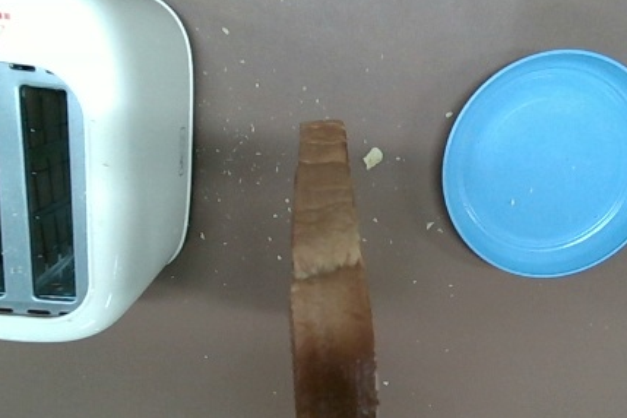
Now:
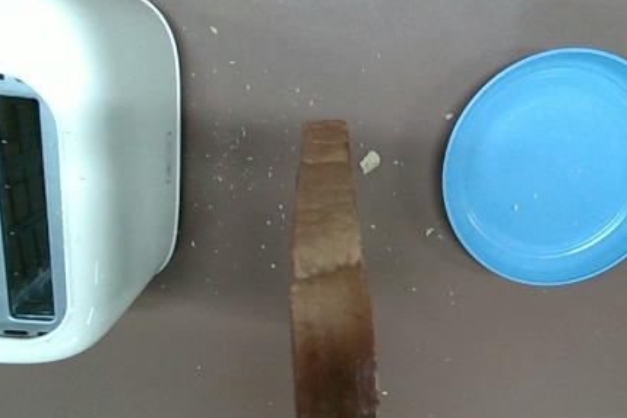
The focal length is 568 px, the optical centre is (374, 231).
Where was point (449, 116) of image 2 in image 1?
[448, 114]
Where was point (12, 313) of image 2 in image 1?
[35, 294]
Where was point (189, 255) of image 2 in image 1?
[198, 246]
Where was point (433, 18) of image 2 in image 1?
[434, 21]
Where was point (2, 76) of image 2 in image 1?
[33, 68]
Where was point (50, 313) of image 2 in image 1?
[71, 294]
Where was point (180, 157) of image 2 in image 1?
[191, 152]
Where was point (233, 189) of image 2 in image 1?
[241, 183]
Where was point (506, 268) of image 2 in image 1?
[503, 260]
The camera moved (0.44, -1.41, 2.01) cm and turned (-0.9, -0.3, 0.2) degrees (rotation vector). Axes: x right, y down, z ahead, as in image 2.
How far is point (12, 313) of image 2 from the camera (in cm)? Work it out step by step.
Match in image 1: (35, 294)
Lens distortion: small
With the camera's turn undone = (35, 294) rotated by (0.9, 0.3, -0.2) degrees = (40, 286)
Parallax in x = 40 - 12 = 28 px
Pixels from centre = 40 - 374 = -334 px
Depth = (focal length × move right - pixels from centre × move ahead) / parallax = (568 × 0.44 - (-334) × 2.01) / 28 = (249.92 - (-671.34)) / 28 = 921.26 / 28 = 32.9 cm
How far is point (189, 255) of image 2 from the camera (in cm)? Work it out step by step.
Match in image 1: (198, 246)
Lens distortion: small
With the camera's turn undone = (198, 246) rotated by (0.9, 0.3, -0.2) degrees = (201, 238)
Parallax in y = 238 - 255 = -17 px
Pixels from centre = 238 - 231 = 7 px
Depth = (focal length × move down - pixels from centre × move ahead) / parallax = (568 × (-1.41) - 7 × 2.01) / (-17) = (-800.88 - 14.07) / (-17) = -814.95 / (-17) = 47.9 cm
